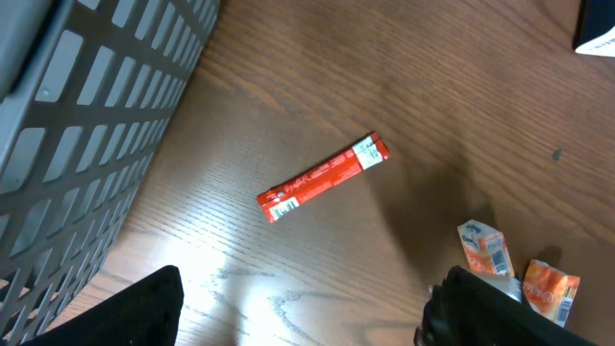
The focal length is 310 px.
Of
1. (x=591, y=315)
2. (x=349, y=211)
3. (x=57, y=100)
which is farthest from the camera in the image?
(x=591, y=315)

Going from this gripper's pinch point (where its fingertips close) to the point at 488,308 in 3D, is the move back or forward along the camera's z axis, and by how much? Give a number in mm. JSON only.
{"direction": "back", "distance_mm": 24}

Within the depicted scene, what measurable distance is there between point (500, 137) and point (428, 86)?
0.113 m

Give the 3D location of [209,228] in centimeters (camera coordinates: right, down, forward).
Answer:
(-11.5, 6.4, 36.0)

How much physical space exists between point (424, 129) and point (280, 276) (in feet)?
0.808

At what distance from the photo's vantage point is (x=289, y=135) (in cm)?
35.3

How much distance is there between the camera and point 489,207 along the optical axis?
1.284 ft

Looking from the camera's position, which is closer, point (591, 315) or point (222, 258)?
point (222, 258)

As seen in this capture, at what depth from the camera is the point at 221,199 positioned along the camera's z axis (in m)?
0.357

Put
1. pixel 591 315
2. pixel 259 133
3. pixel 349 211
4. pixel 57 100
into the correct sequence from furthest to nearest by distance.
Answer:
1. pixel 591 315
2. pixel 349 211
3. pixel 259 133
4. pixel 57 100

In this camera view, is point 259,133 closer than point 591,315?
Yes

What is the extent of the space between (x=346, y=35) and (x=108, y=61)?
0.267 m

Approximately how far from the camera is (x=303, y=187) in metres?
0.354

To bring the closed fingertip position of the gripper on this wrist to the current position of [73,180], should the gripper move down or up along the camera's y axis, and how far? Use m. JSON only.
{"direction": "up", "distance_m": 0.030}

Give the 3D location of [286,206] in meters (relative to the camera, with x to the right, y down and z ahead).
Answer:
(-0.026, 0.037, 0.355)

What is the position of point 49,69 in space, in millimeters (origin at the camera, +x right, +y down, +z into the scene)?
(-85, -34, 101)

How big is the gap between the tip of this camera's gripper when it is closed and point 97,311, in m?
0.053

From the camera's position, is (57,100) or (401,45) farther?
(401,45)

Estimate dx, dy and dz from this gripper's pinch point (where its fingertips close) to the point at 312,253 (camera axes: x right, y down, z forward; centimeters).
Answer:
(0.5, 6.3, 28.2)

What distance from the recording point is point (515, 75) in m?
0.369

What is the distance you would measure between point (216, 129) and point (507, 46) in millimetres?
351

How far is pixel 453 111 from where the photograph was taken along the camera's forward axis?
0.368 m

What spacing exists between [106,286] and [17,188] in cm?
30.3

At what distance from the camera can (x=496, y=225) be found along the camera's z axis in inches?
15.60

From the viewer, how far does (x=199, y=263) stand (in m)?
0.366

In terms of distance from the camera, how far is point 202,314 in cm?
37.5

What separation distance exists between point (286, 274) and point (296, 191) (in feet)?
0.346
